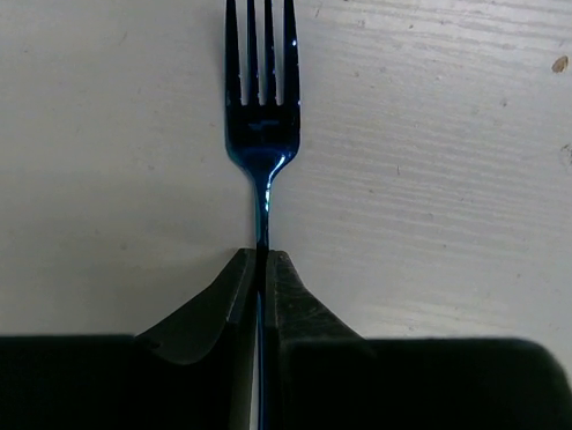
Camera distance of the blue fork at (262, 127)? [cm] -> The depth is 13.8 centimetres.
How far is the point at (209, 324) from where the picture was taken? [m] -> I'd estimate 0.085 metres.
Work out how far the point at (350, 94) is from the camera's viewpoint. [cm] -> 14.5 centimetres.
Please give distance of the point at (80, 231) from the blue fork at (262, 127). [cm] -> I get 7.2 centimetres.
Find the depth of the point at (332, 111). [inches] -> I'd estimate 5.7 inches.
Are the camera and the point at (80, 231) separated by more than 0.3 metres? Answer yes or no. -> No
